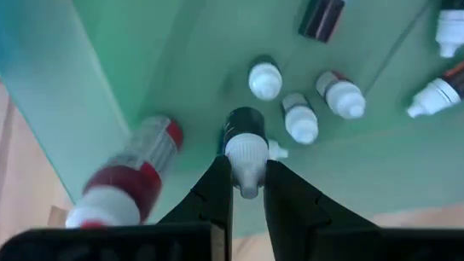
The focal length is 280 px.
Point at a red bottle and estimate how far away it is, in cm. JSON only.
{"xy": [122, 190], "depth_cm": 12.1}
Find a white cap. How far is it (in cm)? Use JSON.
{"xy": [263, 78], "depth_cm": 14.2}
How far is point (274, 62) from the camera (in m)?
0.177
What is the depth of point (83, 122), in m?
0.204
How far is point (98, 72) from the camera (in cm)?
18.8
